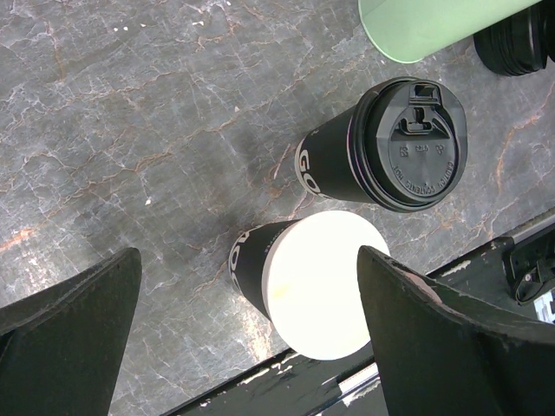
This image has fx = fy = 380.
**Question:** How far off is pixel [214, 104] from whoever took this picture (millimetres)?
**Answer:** 306 mm.

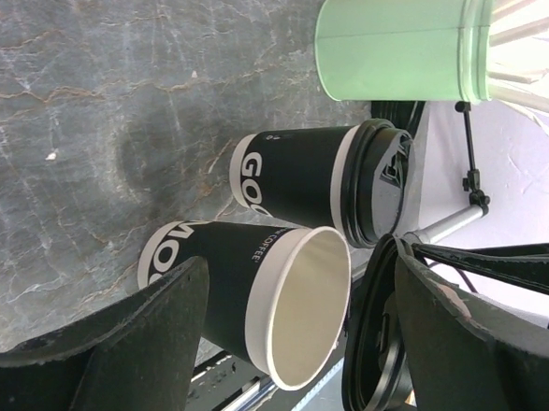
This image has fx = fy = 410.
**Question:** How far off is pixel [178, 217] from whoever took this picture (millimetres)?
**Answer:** 275 mm.

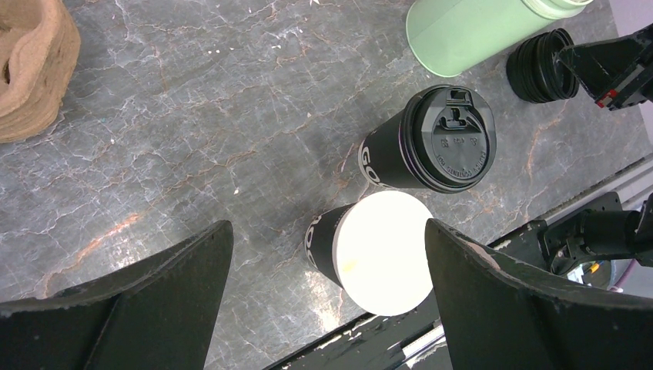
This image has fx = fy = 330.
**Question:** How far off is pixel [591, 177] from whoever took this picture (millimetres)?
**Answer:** 525 mm.

